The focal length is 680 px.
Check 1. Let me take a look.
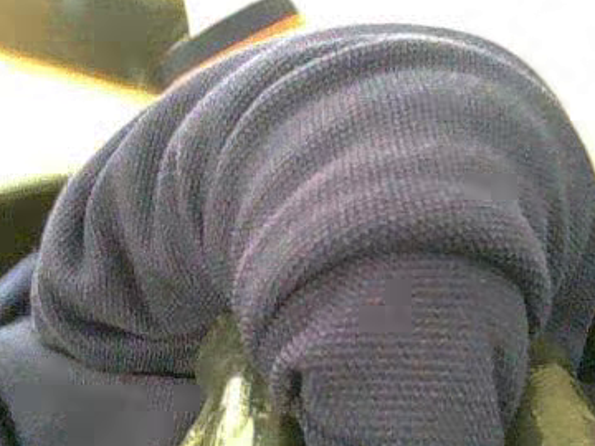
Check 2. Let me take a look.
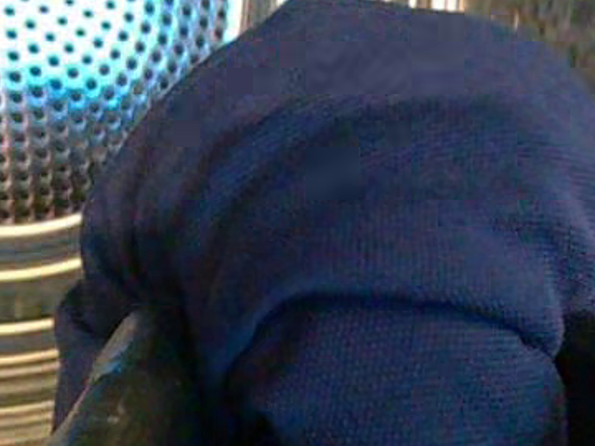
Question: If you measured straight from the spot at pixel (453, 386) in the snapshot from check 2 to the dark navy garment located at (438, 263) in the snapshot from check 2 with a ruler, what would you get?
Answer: 1.3cm

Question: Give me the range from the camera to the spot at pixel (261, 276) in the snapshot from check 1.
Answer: 6.1cm

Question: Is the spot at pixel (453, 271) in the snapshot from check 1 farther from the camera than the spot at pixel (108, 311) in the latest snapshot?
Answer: no

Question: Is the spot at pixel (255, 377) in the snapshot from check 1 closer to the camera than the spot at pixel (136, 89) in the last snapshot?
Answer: yes

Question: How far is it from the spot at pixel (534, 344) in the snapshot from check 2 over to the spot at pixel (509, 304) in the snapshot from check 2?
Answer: 0.7cm

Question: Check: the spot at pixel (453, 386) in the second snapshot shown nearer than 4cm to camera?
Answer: no

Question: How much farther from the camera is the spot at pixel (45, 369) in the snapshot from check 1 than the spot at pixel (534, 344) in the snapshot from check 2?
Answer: 3.7cm

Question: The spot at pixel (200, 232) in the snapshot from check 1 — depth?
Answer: 8.3cm

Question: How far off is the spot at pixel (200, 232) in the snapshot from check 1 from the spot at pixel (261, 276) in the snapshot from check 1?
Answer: 2.4cm

